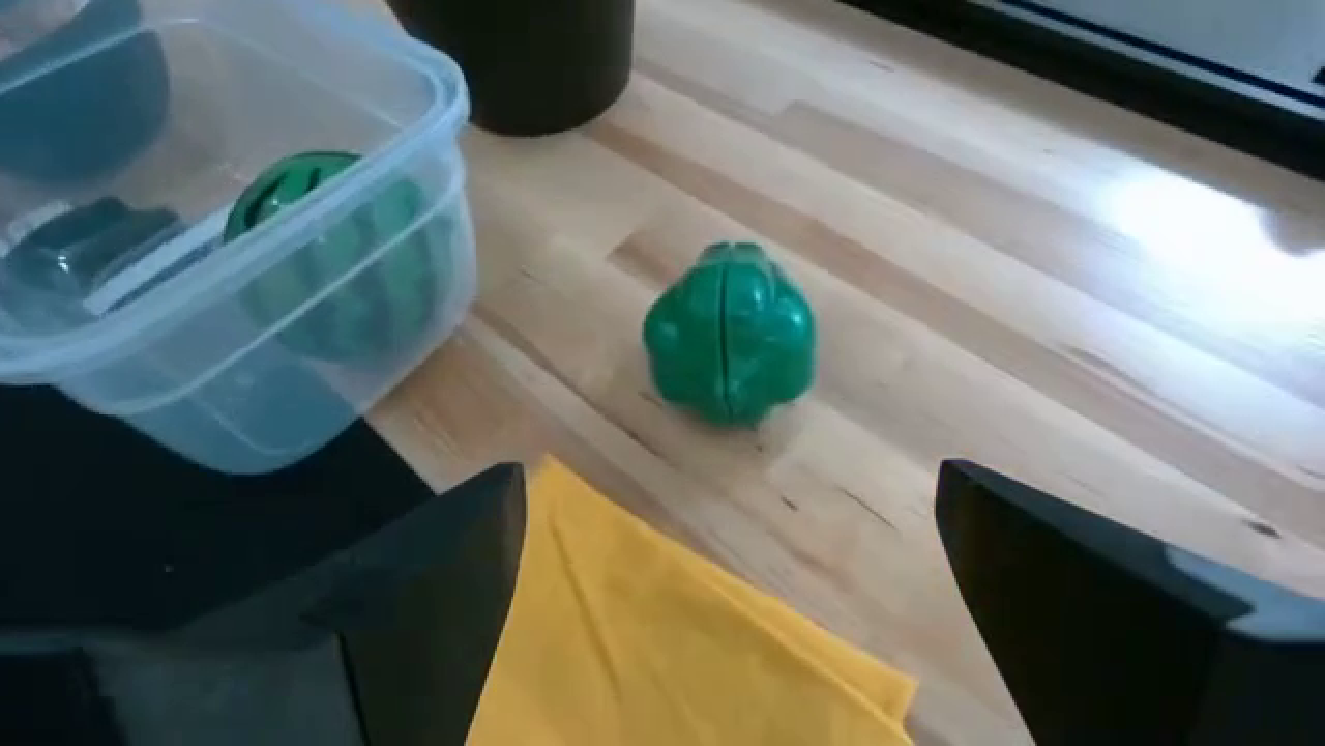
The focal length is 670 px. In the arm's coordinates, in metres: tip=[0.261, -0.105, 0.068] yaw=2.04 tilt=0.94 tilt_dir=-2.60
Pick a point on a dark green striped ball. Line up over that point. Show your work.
Dark green striped ball: pixel (342, 270)
Going straight down, the gripper lands at: (745, 598)
Offset right in the picture ≈ -0.094 m
Offset up in the picture ≈ 0.066 m
Picture right, in the arm's axes = (cos(yaw), sin(yaw)) = (cos(2.04), sin(2.04)) = (-0.452, 0.892)
Picture up, in the arm's axes = (-sin(yaw), cos(yaw)) = (-0.892, -0.452)
Move = offset right * picture right + offset up * picture up = -0.094 * (-0.452, 0.892) + 0.066 * (-0.892, -0.452) = (-0.016, -0.114) m
Target = tip + move = (0.261, -0.105) + (-0.016, -0.114) = (0.245, -0.219) m
Length of the move = sqrt((-0.016)^2 + (-0.114)^2) = 0.115 m
Lined up to begin with (within 0.02 m)? 0.115 >= 0.02, so no
